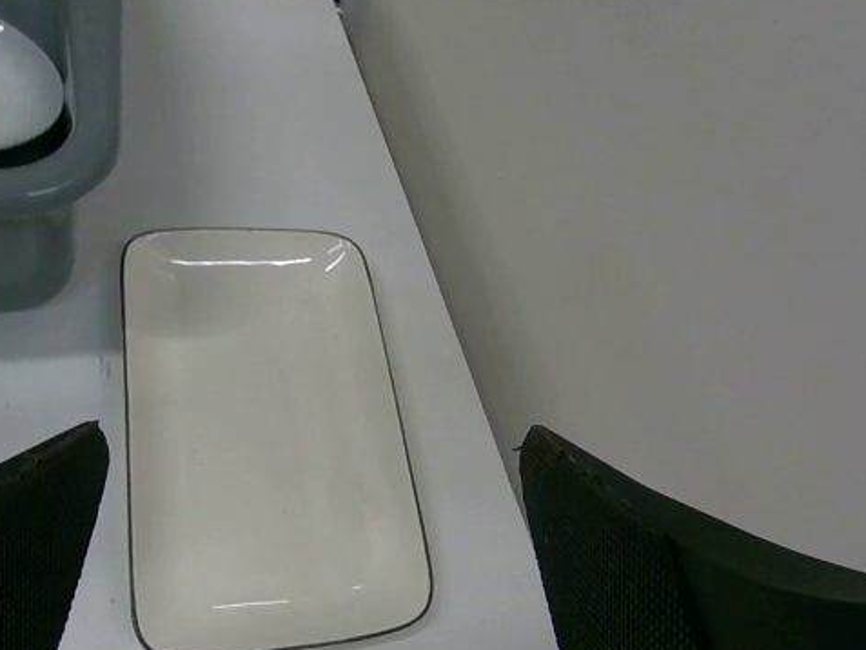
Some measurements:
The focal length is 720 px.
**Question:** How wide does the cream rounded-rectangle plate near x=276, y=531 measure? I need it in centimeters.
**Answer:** 16

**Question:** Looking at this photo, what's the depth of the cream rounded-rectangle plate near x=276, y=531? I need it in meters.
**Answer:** 0.40

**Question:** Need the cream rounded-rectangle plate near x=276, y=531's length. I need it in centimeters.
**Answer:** 26

